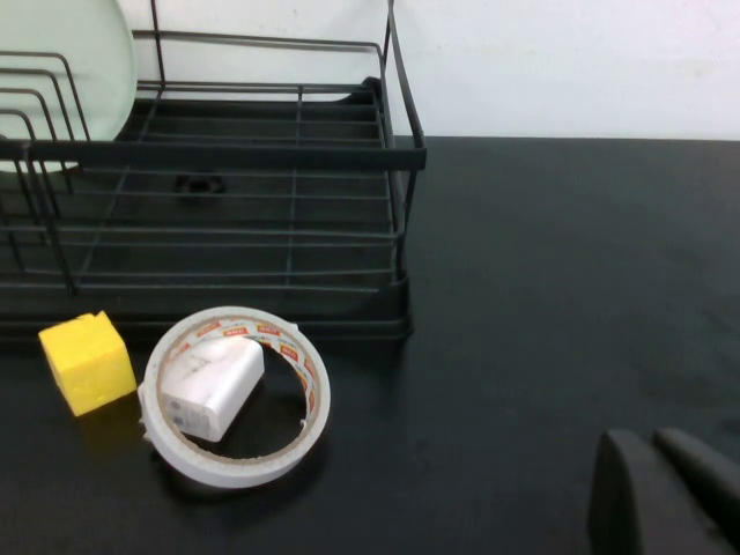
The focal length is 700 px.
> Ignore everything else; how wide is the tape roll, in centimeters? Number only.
9.8
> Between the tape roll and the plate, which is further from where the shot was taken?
plate
